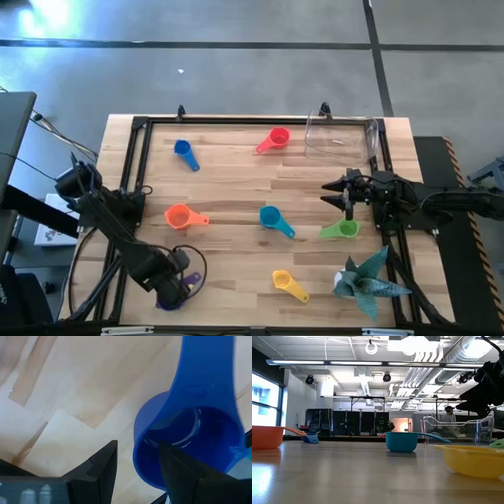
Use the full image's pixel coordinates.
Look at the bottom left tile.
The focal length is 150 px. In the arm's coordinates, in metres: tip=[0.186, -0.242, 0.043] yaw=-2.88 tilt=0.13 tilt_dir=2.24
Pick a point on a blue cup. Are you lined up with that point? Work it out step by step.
Blue cup: at (188, 445)
Where the gripper would land: (137, 433)
Gap right in the picture ≈ 0.059 m
Gap up in the picture ≈ -0.031 m
Picture right, in the arm's axes = (cos(yaw), sin(yaw)) = (cos(-2.88), sin(-2.88)) = (-0.966, -0.259)
Picture up, in the arm's axes = (-sin(yaw), cos(yaw)) = (0.259, -0.966)
Move = gap right × picture right + gap up × picture up = 0.059 × (-0.966, -0.259) + (-0.031) × (0.259, -0.966) = (-0.065, 0.015) m
New position = tip + move = (0.186, -0.242) + (-0.065, 0.015) = (0.121, -0.227) m
Distance to move = √((-0.065)² + 0.015²) = 0.067 m
Lined up (within 0.02 m)? 0.067 ≥ 0.02, so no
